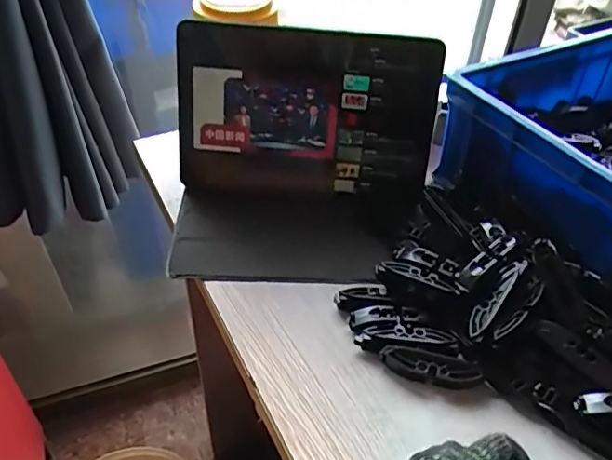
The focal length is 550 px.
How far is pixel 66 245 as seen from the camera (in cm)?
102.6

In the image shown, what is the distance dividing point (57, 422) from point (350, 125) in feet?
3.213

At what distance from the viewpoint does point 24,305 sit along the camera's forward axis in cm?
118.5

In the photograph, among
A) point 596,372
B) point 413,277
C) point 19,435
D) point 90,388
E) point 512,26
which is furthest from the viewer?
point 90,388

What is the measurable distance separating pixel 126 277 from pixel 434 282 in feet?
3.650

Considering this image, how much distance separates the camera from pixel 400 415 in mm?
405

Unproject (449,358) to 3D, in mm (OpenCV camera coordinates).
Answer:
(112, 99, 424)

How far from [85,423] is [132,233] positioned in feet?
1.371

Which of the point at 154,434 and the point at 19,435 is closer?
the point at 19,435

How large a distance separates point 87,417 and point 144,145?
0.780 m

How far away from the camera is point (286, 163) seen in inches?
22.53

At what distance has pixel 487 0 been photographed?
97.6 centimetres

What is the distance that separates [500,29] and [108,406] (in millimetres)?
1109

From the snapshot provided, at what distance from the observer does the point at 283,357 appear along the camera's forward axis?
42.8 cm

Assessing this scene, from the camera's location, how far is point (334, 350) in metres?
0.438

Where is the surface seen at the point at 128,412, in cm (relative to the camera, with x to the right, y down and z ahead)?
(-38.8, 40.0, 119.3)

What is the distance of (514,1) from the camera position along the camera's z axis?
0.972 metres

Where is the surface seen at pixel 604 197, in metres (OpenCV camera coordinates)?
(0.232, -0.025, 0.425)

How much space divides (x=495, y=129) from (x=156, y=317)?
3.375 ft

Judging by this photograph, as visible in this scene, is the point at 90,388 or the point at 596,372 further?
the point at 90,388

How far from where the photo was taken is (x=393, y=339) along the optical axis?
0.433m

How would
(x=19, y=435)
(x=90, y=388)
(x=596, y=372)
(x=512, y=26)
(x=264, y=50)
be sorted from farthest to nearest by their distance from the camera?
(x=90, y=388) → (x=512, y=26) → (x=19, y=435) → (x=264, y=50) → (x=596, y=372)

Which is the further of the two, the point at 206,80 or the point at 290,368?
the point at 206,80
